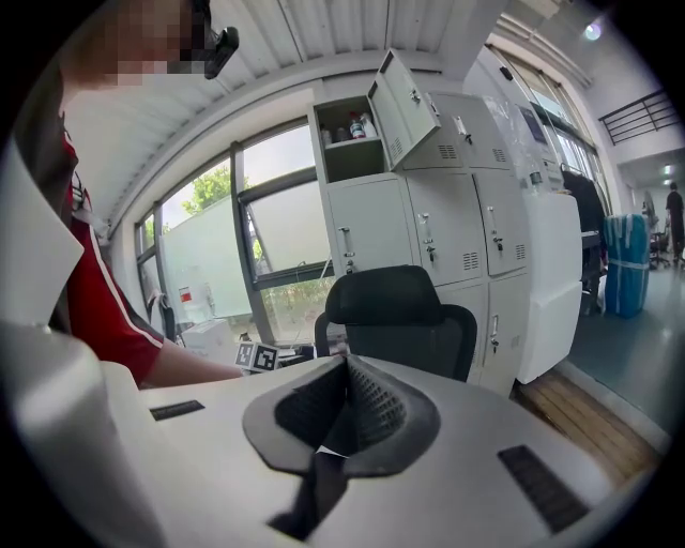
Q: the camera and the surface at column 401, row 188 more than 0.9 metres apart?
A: No
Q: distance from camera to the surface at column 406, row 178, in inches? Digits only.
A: 20.9
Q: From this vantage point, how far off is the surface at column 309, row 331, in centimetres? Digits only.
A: 150.1
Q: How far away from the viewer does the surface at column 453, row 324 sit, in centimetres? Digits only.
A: 40.5
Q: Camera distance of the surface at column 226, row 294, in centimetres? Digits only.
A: 150.6
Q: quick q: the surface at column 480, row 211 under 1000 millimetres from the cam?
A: Yes
